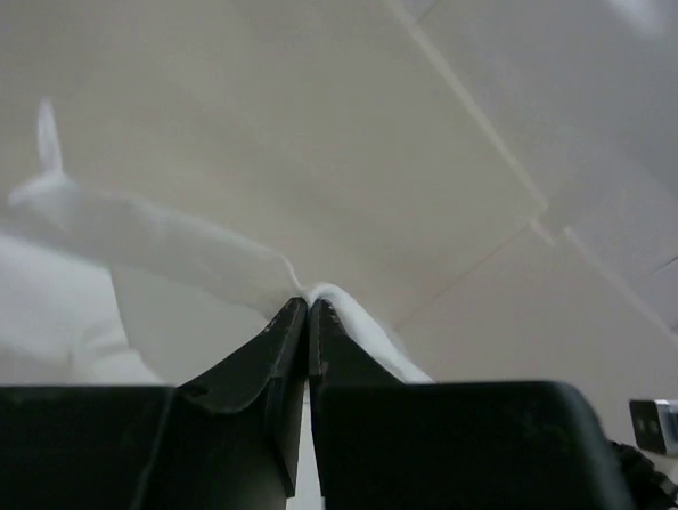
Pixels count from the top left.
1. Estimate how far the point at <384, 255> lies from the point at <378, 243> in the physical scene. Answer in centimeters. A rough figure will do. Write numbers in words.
four centimetres
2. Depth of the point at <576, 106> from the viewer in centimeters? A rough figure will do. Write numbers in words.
seventy-nine centimetres
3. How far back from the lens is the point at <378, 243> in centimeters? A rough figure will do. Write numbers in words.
eighty-four centimetres
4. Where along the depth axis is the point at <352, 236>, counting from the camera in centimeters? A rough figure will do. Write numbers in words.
eighty centimetres
